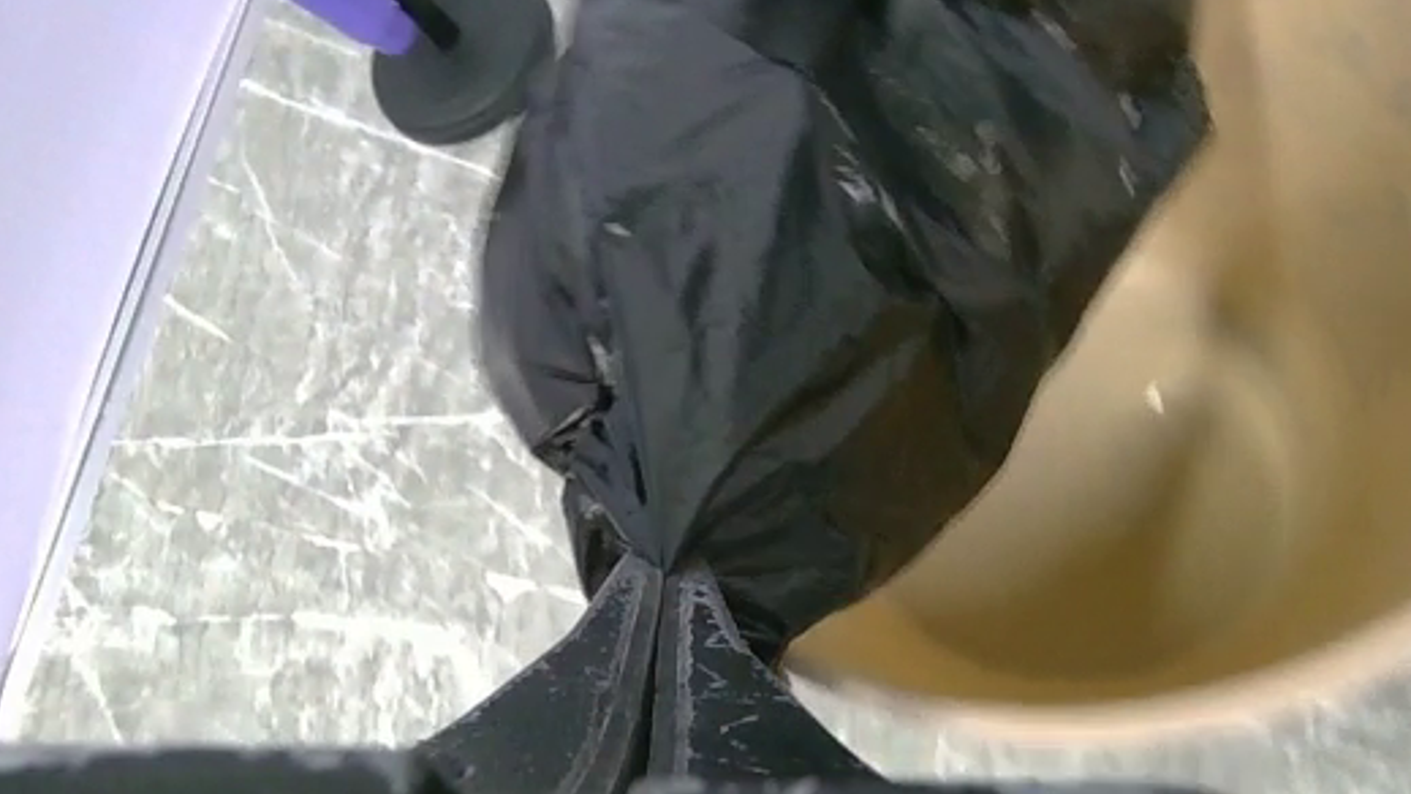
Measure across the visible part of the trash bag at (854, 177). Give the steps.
True size ~ 11.6 cm
Opposite edges: (576, 5), (1080, 318)
Size in the image = sqrt((1080 - 576)**2 + (318 - 5)**2) = 593 px
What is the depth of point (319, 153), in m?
0.639
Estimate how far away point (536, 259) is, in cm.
18.6
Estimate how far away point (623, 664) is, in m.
0.101
